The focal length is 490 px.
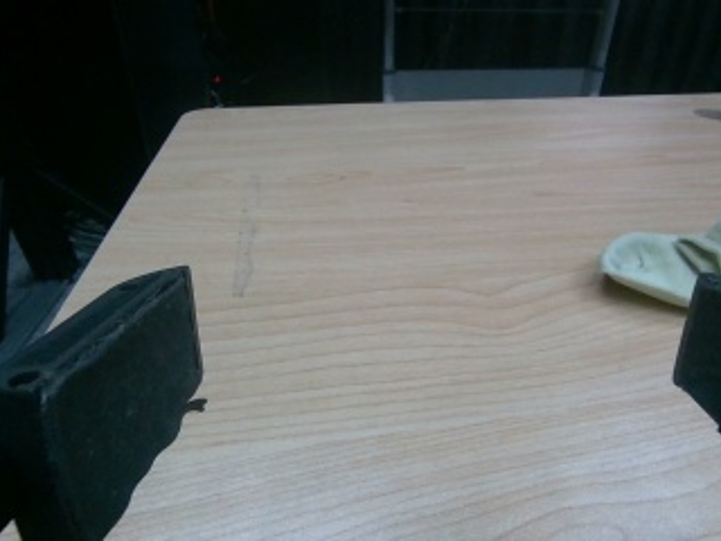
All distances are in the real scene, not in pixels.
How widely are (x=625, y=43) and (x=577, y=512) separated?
5.833ft

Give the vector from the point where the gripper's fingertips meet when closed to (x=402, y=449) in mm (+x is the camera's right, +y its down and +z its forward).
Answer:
(-3, 52, 50)

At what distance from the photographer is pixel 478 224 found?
297 millimetres

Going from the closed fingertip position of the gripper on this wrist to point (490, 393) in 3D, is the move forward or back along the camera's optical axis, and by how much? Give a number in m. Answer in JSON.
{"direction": "forward", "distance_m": 0.069}

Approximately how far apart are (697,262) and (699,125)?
32.1 cm

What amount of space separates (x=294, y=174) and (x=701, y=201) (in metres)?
0.290

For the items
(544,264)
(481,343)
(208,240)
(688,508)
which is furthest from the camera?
(208,240)

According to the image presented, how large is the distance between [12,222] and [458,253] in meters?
1.204

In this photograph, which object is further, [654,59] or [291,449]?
[654,59]

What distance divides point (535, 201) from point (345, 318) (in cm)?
17.3

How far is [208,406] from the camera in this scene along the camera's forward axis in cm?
18.2

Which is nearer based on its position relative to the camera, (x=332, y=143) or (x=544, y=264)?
(x=544, y=264)

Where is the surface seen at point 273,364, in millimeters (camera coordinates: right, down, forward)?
(-35, 38, 200)

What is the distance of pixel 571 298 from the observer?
0.230 m

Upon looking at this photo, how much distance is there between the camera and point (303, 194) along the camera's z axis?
0.341m

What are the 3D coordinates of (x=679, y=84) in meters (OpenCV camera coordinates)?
(1.101, -0.643, 1.609)

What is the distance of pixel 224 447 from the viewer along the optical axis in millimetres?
167

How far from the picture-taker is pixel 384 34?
59.64 inches

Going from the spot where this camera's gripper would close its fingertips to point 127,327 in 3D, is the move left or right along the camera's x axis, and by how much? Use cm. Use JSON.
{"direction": "left", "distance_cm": 4.9}

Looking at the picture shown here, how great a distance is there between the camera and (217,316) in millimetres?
228

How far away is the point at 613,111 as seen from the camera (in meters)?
0.514

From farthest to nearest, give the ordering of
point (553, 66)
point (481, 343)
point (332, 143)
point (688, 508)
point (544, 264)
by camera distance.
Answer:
1. point (553, 66)
2. point (332, 143)
3. point (544, 264)
4. point (481, 343)
5. point (688, 508)

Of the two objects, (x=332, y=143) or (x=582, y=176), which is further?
(x=332, y=143)

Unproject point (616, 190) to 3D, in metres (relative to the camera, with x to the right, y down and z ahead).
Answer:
(0.183, -0.057, 0.337)

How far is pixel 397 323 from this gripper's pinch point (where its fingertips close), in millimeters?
108

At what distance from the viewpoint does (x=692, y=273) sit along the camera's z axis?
0.234 metres

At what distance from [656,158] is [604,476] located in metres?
0.331
